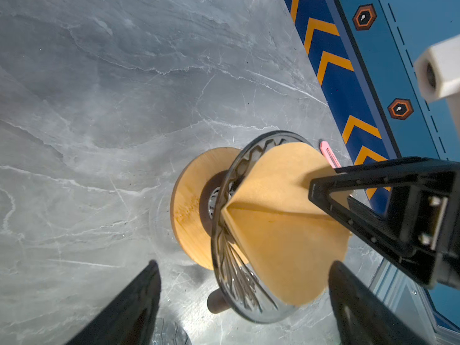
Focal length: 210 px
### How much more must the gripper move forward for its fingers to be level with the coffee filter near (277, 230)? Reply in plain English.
To be level with the coffee filter near (277, 230), the gripper must still advance 6.2 cm.

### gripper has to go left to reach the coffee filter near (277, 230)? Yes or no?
No.

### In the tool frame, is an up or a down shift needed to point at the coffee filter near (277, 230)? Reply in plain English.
To aim directly at the coffee filter near (277, 230), the end effector must shift, in its own frame, down.

